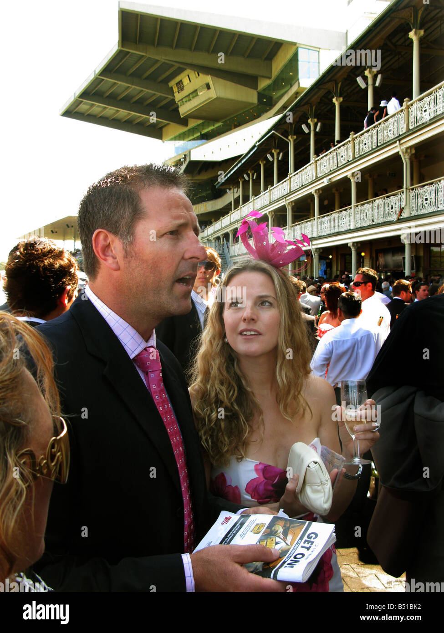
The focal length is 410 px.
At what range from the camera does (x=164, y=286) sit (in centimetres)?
145

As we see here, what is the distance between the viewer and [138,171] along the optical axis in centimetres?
152

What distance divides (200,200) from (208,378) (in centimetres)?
5550

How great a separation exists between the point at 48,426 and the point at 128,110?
6117cm

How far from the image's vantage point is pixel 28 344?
2.90ft

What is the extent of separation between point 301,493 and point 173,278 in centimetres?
104

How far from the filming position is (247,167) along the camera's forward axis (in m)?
33.8

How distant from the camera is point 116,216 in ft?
4.75

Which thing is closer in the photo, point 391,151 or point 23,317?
point 23,317

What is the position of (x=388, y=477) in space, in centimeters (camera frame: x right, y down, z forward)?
(90, 87, 225)

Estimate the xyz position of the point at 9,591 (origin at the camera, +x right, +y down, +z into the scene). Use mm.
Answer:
(-462, 599, 902)

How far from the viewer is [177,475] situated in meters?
1.36

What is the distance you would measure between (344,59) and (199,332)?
1536 centimetres

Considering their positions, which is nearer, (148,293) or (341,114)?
(148,293)

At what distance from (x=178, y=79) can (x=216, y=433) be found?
171 feet

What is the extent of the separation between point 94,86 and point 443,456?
59.3 m

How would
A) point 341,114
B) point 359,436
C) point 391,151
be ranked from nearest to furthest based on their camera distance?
point 359,436 < point 391,151 < point 341,114

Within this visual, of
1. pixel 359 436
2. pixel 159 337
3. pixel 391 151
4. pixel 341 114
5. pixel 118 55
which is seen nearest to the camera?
pixel 359 436

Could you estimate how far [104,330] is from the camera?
1400 millimetres

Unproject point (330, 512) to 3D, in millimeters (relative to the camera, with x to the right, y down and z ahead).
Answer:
(548, 985, 2090)

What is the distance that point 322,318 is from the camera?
620cm

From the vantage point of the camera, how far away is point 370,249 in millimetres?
19469

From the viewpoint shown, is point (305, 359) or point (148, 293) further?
point (305, 359)
